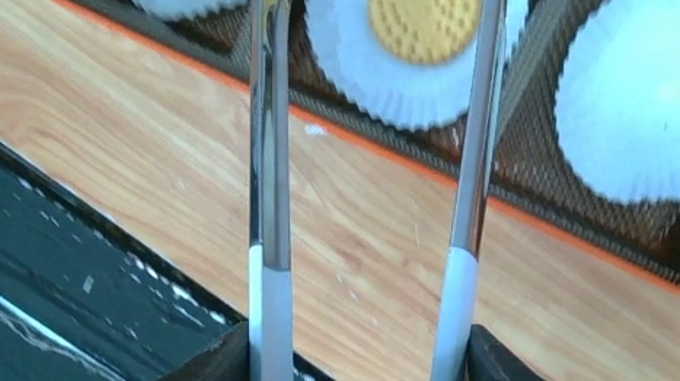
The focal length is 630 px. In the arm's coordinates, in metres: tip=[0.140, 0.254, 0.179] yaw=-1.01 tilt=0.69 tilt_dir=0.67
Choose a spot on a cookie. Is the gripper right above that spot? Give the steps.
Cookie: pixel (424, 7)
Where the gripper would land: (406, 237)
Offset right in the image ≈ 0.008 m
Offset up in the image ≈ 0.103 m
Image right, in the arm's axes = (cos(yaw), sin(yaw)) = (cos(-1.01), sin(-1.01)) = (0.532, -0.847)
Image up, in the arm's axes = (-sin(yaw), cos(yaw)) = (0.847, 0.532)
Move = offset right × image right + offset up × image up = 0.008 × (0.532, -0.847) + 0.103 × (0.847, 0.532) = (0.091, 0.048) m
Goal = tip + move = (0.140, 0.254) + (0.091, 0.048) = (0.231, 0.302) m
Length of the move = √(0.091² + 0.048²) = 0.103 m
Lined up (within 0.02 m)? 0.103 ≥ 0.02, so no
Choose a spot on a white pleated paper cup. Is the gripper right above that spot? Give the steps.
White pleated paper cup: pixel (676, 73)
Where the gripper would land: (406, 237)
Offset right in the image ≈ 0.118 m
Offset up in the image ≈ 0.076 m
Image right, in the arm's axes = (cos(yaw), sin(yaw)) = (cos(-1.01), sin(-1.01)) = (0.532, -0.847)
Image up, in the arm's axes = (-sin(yaw), cos(yaw)) = (0.847, 0.532)
Move = offset right × image right + offset up × image up = 0.118 × (0.532, -0.847) + 0.076 × (0.847, 0.532) = (0.127, -0.060) m
Goal = tip + move = (0.140, 0.254) + (0.127, -0.060) = (0.267, 0.194) m
Length of the move = √(0.127² + (-0.060)²) = 0.140 m
Lined up (within 0.02 m)? 0.140 ≥ 0.02, so no
